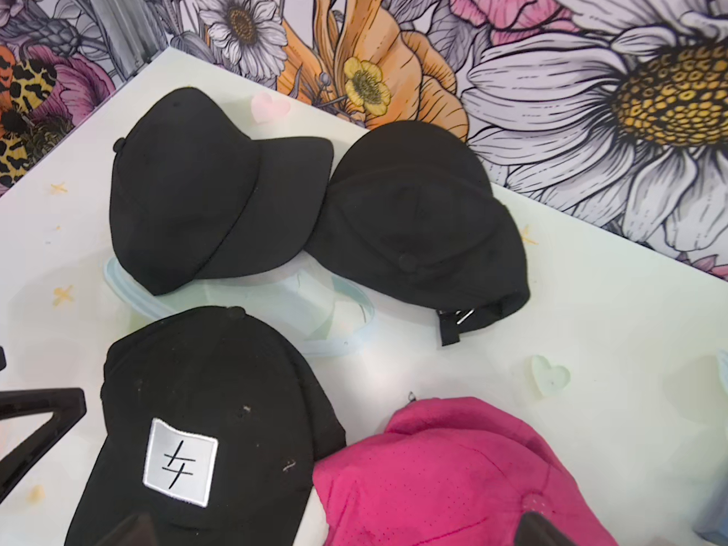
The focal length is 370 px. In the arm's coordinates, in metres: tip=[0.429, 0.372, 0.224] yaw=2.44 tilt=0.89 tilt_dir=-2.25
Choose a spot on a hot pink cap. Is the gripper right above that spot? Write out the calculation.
Hot pink cap: at (433, 513)
Spot straight below the gripper: (344, 505)
Gap right in the image ≈ 0.056 m
Gap up in the image ≈ -0.004 m
Image right, in the arm's axes = (cos(yaw), sin(yaw)) = (cos(2.44), sin(2.44)) = (-0.764, 0.645)
Image up, in the arm's axes = (-sin(yaw), cos(yaw)) = (-0.645, -0.764)
Move = gap right × image right + gap up × image up = 0.056 × (-0.764, 0.645) + (-0.004) × (-0.645, -0.764) = (-0.040, 0.039) m
Goal = tip + move = (0.429, 0.372) + (-0.040, 0.039) = (0.389, 0.411) m
Distance to move = √((-0.040)² + 0.039²) = 0.056 m
Lined up (within 0.02 m)? 0.056 ≥ 0.02, so no
